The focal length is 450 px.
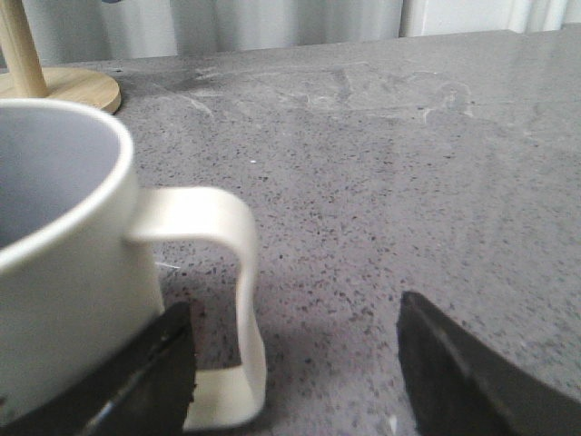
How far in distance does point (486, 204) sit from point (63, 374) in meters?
0.226

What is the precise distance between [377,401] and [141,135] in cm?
24.6

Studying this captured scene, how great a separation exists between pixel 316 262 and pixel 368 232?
35mm

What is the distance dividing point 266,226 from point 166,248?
0.051 m

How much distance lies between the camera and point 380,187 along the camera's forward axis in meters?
0.264

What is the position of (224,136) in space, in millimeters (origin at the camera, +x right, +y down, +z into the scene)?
(-45, -51, 321)

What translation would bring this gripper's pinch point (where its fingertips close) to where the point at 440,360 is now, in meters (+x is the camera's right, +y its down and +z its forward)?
(0.027, -0.002, -0.029)

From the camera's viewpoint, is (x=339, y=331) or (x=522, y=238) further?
(x=522, y=238)

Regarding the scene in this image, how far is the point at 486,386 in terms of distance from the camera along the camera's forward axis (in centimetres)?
7.2

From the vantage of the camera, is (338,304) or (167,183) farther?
(167,183)

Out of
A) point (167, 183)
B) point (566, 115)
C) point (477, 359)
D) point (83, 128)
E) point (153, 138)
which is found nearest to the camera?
point (477, 359)

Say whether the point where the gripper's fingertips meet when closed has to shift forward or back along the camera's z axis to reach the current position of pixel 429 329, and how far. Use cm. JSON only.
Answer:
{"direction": "back", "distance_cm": 2.4}

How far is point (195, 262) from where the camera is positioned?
210mm

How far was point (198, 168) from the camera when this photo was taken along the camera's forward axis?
283mm

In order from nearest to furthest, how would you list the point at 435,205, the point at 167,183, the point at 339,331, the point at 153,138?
1. the point at 339,331
2. the point at 435,205
3. the point at 167,183
4. the point at 153,138

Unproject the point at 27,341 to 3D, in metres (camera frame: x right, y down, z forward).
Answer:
(-0.043, 0.022, 0.075)

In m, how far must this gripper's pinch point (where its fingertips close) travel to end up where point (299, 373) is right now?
0.052

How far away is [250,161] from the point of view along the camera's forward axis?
291 millimetres

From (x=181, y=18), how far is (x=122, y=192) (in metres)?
0.477

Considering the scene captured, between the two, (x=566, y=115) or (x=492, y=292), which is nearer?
(x=492, y=292)

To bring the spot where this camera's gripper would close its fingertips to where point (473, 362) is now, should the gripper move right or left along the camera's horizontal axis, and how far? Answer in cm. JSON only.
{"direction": "right", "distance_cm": 3.0}

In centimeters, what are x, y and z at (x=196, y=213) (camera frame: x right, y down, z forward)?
(-2.0, 0.1, 9.6)

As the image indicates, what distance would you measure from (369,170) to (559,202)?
4.17 inches

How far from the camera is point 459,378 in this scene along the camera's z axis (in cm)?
7.9

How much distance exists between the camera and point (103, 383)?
0.252ft

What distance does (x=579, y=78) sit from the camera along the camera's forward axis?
0.419 meters

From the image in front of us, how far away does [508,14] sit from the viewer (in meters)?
0.548
